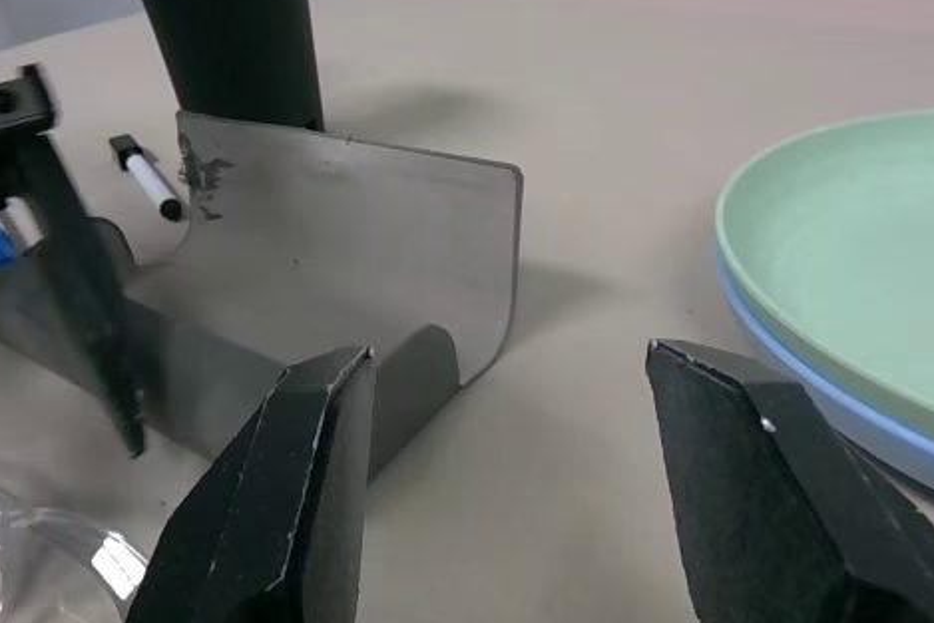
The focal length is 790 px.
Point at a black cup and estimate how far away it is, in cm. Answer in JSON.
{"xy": [224, 0], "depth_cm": 29.3}
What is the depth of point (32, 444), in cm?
20.5
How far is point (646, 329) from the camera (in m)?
0.221
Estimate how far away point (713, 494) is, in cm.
8.4
